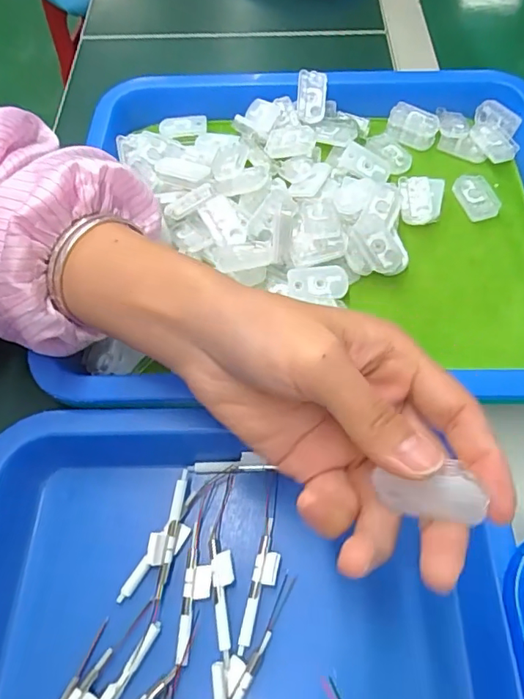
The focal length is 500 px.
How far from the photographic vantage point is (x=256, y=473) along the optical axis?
28.8 cm

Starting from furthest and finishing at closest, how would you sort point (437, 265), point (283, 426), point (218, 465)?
point (437, 265)
point (218, 465)
point (283, 426)

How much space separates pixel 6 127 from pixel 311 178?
0.18 m

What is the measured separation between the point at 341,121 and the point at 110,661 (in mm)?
355

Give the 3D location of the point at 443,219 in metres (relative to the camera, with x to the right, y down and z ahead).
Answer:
(0.128, -0.093, 0.339)

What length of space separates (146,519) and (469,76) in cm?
37.7

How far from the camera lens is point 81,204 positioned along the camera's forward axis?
0.25 m

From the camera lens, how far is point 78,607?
27.9 centimetres

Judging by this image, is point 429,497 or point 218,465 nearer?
point 429,497

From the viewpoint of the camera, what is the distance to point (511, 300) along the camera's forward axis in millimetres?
309

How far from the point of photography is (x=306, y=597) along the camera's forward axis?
26.1 cm

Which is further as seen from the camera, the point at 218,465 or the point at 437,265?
the point at 437,265

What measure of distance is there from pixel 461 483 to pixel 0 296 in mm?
209

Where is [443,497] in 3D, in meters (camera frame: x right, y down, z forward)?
(0.061, 0.048, 0.172)

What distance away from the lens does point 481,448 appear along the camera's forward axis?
182mm

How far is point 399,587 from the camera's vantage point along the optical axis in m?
0.25

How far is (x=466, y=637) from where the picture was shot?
0.784 feet

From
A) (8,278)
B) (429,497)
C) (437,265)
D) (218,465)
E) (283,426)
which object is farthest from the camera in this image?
(437,265)

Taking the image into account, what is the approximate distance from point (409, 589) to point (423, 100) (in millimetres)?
335

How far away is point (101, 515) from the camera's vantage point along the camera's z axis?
29.1 centimetres

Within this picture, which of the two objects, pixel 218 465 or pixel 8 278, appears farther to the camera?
pixel 218 465

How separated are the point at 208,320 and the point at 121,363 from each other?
0.375ft

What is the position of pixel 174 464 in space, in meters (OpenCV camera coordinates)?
(-0.047, 0.062, 0.294)
